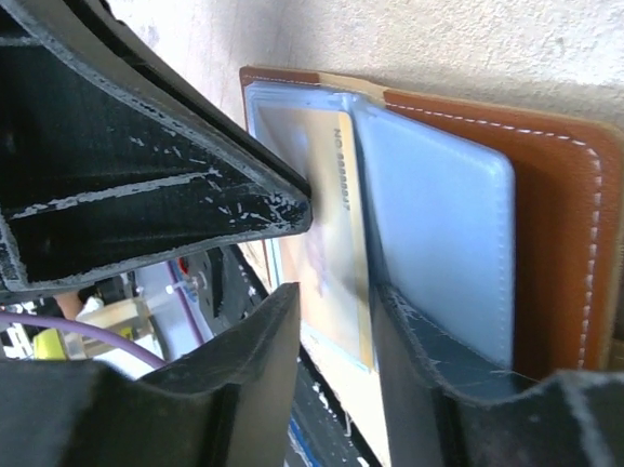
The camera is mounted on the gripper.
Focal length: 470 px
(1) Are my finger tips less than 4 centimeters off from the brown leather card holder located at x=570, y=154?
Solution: No
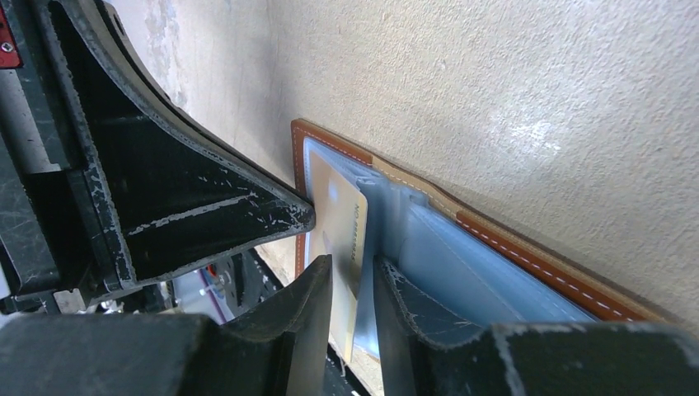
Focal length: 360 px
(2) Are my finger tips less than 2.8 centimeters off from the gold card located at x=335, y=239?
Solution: Yes
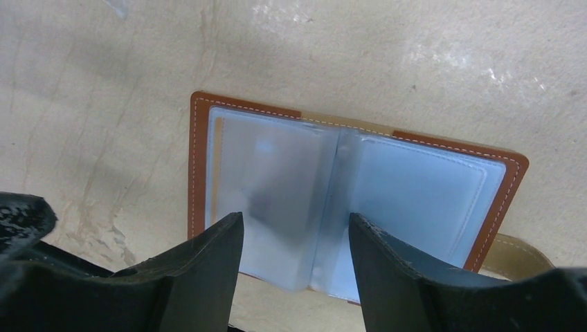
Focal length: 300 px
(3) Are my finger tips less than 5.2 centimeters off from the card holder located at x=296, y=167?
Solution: Yes
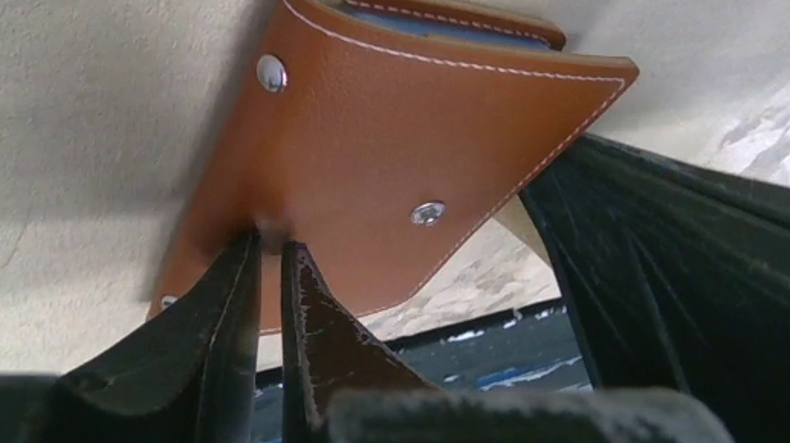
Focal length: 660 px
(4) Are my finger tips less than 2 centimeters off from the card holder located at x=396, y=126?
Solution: No
